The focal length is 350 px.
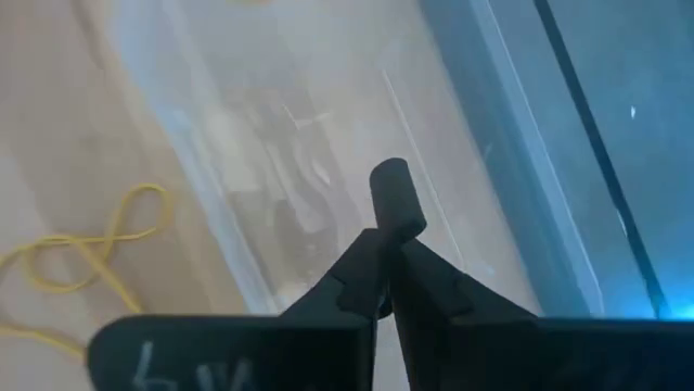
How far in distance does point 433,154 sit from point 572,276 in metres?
0.142

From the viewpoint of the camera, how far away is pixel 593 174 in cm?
27.6

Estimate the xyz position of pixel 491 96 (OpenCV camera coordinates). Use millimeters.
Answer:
(104, -71, 249)

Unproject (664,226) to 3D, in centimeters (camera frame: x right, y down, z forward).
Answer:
(27.4, 2.6, 30.0)

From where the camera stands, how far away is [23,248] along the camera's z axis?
0.514 ft

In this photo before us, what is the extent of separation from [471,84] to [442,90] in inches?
0.95

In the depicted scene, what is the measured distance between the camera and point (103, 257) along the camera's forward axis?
16.5 centimetres

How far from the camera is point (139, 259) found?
171 millimetres

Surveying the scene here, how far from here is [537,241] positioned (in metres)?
0.250

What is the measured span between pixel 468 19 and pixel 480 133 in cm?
8.2

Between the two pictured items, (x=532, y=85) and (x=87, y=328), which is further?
(x=532, y=85)

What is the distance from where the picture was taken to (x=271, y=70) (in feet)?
0.661

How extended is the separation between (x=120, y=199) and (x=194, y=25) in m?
0.100

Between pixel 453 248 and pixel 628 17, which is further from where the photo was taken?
pixel 628 17

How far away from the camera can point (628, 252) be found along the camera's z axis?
0.925 ft

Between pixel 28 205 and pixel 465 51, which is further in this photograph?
pixel 465 51

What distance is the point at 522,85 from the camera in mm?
260

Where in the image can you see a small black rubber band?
(393, 198)
